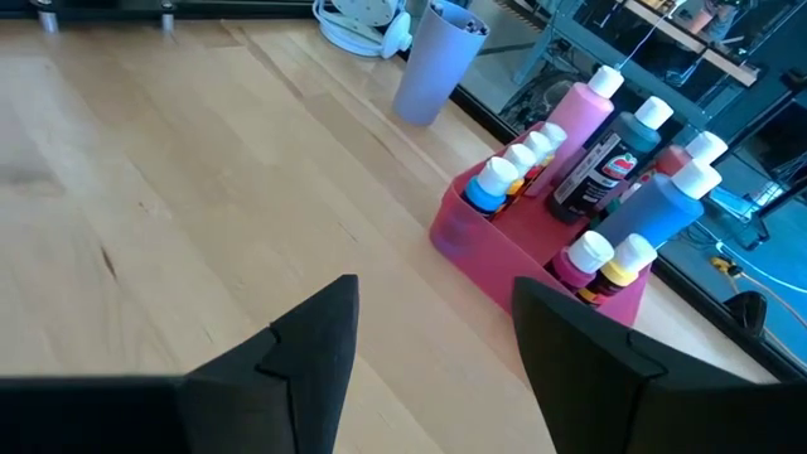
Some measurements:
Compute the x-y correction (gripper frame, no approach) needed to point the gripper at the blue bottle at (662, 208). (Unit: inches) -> 8.2 inches right / 2.1 inches down
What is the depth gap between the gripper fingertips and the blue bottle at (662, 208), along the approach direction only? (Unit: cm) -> 22.8 centimetres
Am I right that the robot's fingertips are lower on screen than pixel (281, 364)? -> no
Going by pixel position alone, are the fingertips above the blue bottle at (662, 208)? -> no
